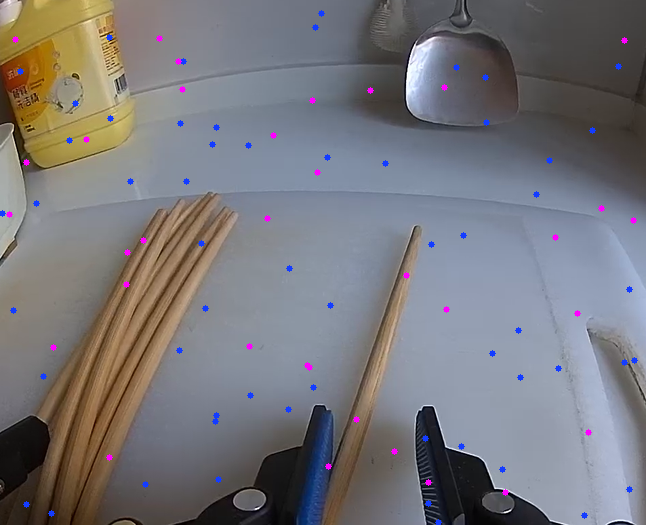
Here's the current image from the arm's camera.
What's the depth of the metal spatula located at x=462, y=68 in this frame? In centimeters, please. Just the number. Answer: 30.0
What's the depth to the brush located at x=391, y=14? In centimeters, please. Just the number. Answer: 33.6
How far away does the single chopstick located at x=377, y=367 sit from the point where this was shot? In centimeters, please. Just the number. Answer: 14.1
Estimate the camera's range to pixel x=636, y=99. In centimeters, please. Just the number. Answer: 34.6
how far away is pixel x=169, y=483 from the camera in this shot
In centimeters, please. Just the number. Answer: 11.4
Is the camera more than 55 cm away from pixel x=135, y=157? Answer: No.
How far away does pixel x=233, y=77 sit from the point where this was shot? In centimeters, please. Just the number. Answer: 39.8
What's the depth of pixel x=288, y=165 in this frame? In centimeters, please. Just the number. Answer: 29.2
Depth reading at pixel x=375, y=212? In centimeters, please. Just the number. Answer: 21.7
